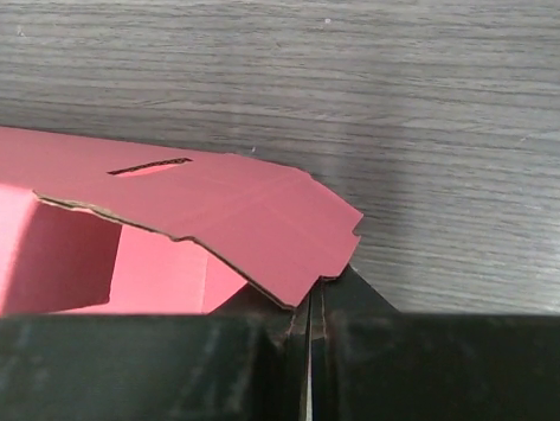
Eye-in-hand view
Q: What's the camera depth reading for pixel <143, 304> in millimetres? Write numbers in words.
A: One hundred eighty-two millimetres.
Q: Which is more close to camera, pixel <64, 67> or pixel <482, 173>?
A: Pixel <482, 173>.
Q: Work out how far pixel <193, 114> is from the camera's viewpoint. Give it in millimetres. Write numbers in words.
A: One hundred sixty-five millimetres.
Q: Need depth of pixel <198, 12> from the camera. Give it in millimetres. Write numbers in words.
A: One hundred fifty-eight millimetres.
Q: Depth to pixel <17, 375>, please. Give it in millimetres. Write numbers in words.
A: Thirty-four millimetres.
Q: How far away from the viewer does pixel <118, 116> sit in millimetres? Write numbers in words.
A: One hundred seventy-four millimetres.
